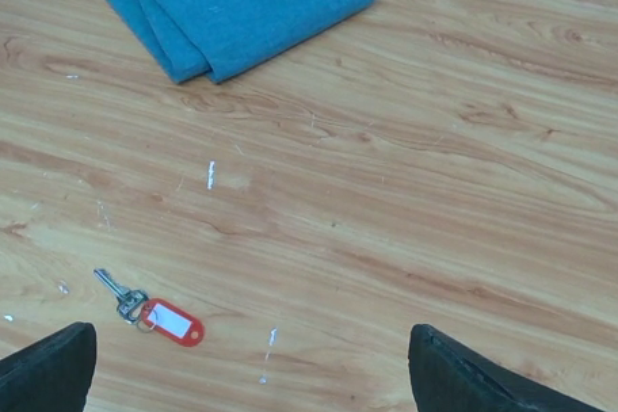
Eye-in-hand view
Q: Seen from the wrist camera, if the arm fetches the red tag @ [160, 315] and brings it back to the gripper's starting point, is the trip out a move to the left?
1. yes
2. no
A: 1.
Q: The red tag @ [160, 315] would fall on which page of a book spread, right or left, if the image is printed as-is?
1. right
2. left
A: 2.
